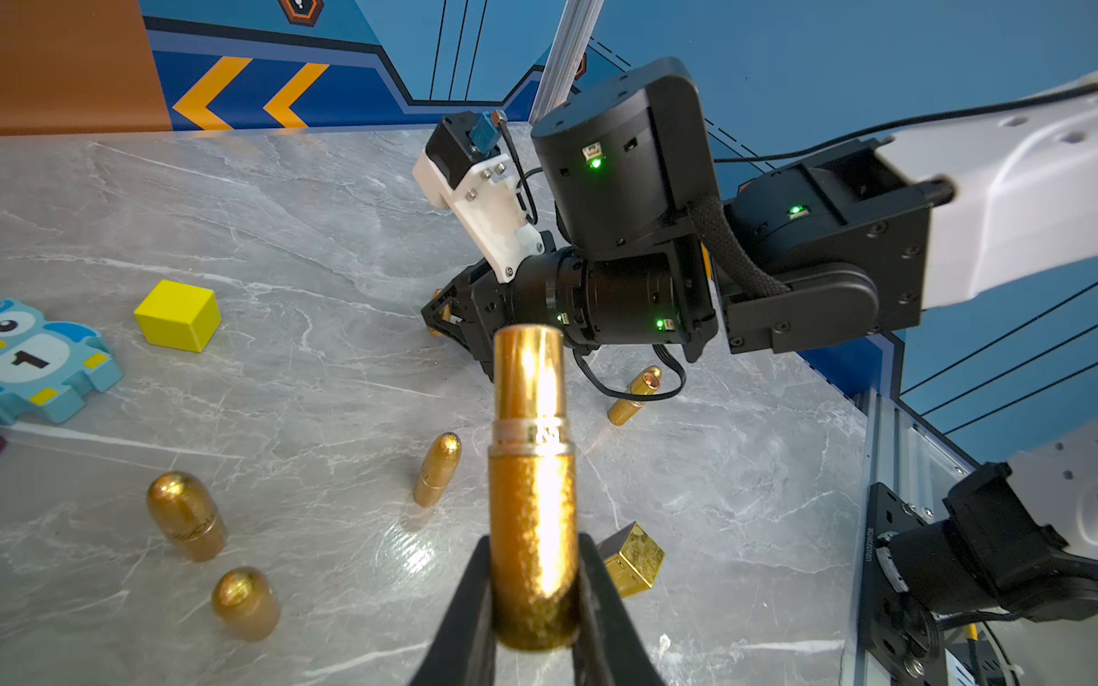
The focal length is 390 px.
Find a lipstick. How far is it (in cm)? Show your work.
Position in the image: (532, 474)
Edge pixels: (489, 489), (575, 486)
Size in the image = sqrt((575 - 489)^2 + (489 - 486)^2) = 86 px
Actual size: about 1.7 cm
Depth = focal length * actual size / size in the image = 390 * 1.7 / 86 = 7.7 cm
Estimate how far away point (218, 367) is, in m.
0.257
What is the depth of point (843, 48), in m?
0.487
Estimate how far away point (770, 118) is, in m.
0.556
